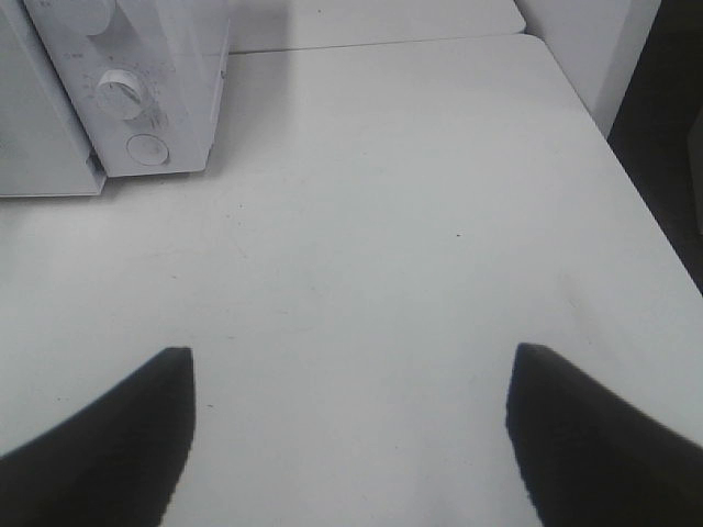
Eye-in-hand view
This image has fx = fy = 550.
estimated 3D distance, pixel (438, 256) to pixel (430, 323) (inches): 2.8
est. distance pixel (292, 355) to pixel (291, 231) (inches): 5.0
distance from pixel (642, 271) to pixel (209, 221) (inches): 14.8
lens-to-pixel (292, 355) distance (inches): 16.2
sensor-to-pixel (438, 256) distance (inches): 18.6
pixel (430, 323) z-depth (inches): 16.8
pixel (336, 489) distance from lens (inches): 13.7
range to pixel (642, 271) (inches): 17.9
